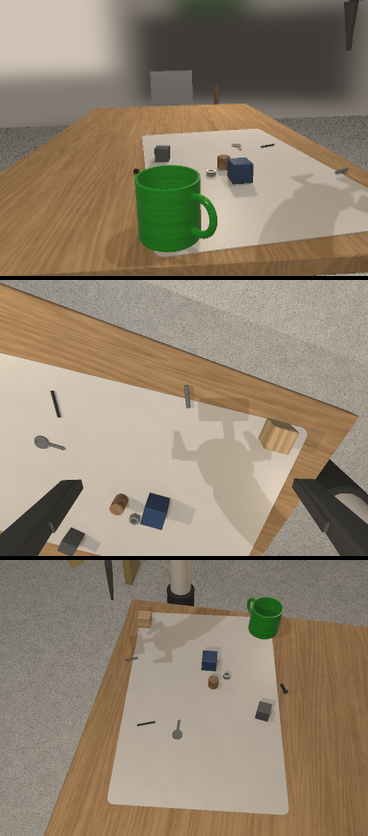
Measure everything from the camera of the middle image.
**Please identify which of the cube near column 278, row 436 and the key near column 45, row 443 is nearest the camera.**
the cube

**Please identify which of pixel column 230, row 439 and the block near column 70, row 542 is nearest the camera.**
pixel column 230, row 439

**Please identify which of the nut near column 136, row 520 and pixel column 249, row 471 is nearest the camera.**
pixel column 249, row 471

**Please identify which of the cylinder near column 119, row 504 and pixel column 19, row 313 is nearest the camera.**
pixel column 19, row 313

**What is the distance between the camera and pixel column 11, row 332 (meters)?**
0.318 m

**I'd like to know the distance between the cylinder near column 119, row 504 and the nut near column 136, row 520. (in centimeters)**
6.9 cm

